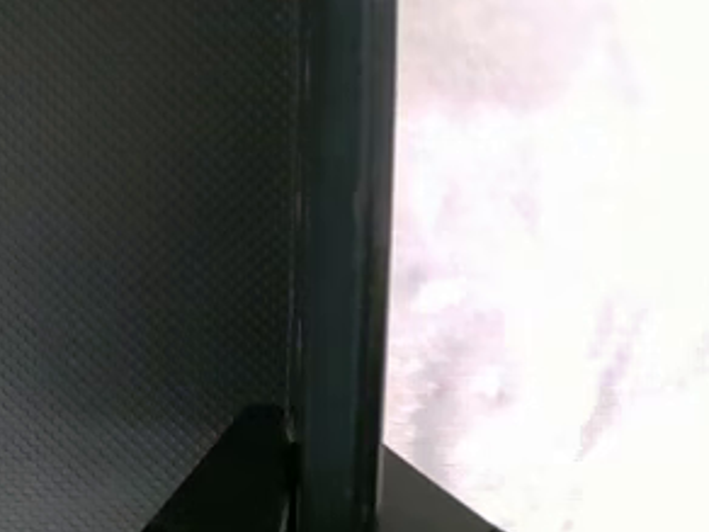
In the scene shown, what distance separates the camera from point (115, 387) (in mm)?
169

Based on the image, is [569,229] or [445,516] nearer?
[445,516]

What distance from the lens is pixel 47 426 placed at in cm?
16.9

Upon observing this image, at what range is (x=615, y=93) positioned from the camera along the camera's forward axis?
0.217 m

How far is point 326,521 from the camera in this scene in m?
0.074

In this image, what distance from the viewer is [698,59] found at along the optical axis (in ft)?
0.715

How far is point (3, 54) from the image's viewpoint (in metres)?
0.161

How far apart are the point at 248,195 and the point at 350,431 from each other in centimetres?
9.7

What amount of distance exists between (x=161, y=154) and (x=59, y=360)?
0.043 m

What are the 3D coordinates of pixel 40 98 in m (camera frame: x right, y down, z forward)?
(-0.056, -0.030, 0.162)

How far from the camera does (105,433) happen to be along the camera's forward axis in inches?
6.68

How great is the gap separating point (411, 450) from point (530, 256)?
5.1 cm

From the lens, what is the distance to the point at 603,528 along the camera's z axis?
0.221 meters

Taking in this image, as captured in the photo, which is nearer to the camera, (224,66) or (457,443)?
(224,66)

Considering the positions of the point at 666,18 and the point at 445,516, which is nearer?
the point at 445,516

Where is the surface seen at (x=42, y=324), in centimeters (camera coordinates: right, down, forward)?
(-5.7, 1.1, 16.7)

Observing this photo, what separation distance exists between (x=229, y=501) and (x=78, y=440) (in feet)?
0.333

